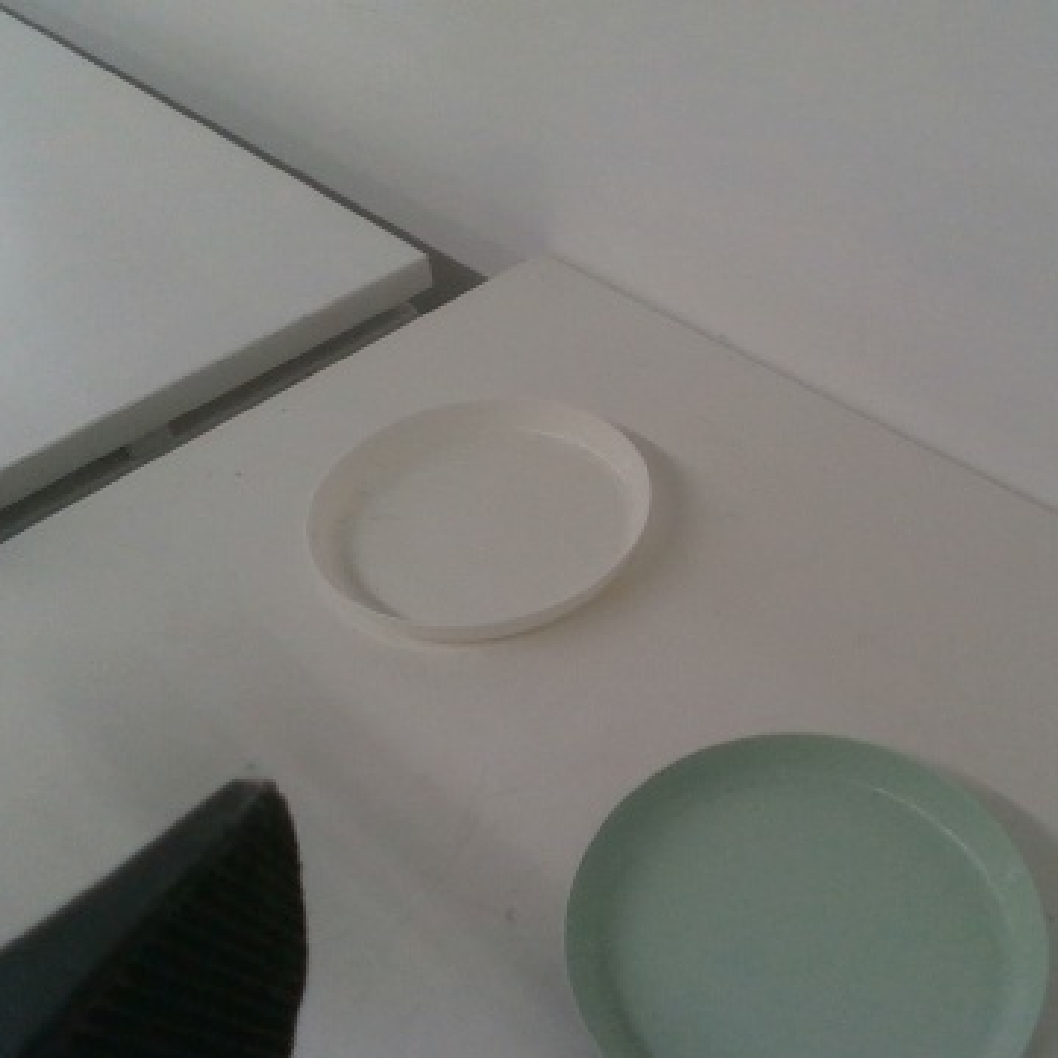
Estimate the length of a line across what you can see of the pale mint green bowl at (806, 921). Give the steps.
True size: about 18.2 cm
Opposite edges: (571, 896), (1035, 896)
Size in the image = 1035 - 571 = 464 px
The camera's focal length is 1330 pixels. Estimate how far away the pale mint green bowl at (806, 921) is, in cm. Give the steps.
Distance from the camera = focal length * true size / size in the image = 1330 * 18.2 / 464 = 52.2 cm
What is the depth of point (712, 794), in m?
0.574
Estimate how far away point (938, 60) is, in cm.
60.0
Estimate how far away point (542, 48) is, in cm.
81.1
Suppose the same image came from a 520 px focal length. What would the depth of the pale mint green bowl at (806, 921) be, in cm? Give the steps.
Distance from the camera = focal length * true size / size in the image = 520 * 18.2 / 464 = 20.4 cm
